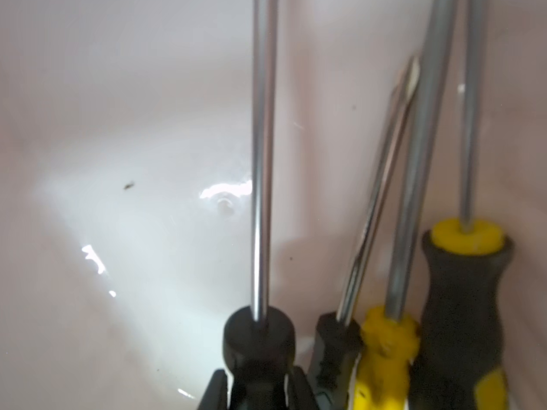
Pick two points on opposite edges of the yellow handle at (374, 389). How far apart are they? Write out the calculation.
Real size ≈ 1.8 cm
Edges: (354, 388), (407, 393)
Size in the image = √((407 − 354)² + (393 − 388)²) = 53 px
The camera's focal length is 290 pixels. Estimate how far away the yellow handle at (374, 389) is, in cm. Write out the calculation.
Depth = focal length × real size / size in the image = 290 × 1.8 / 53 = 9.8 cm
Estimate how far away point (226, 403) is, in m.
0.07
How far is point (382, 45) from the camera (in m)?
0.07
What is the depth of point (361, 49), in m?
0.07
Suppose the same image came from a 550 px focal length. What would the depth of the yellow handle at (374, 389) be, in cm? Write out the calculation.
Depth = focal length × real size / size in the image = 550 × 1.8 / 53 = 18.7 cm
